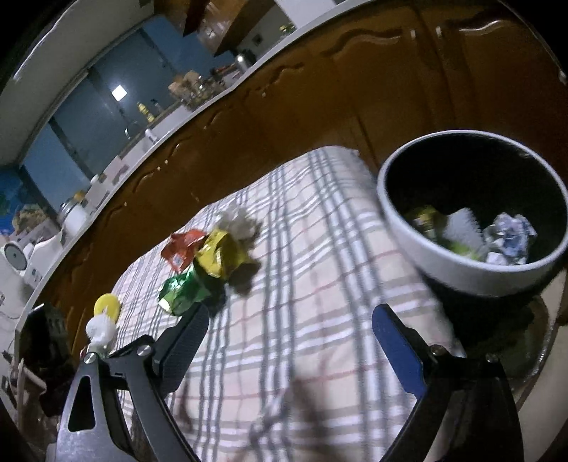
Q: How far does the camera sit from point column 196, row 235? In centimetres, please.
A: 35.6
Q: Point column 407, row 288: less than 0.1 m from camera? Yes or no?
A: No.
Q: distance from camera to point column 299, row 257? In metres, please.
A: 0.215
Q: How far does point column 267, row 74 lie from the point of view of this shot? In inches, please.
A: 33.3
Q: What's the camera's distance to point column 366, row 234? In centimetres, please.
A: 17.5
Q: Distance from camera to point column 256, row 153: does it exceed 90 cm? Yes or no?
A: Yes.
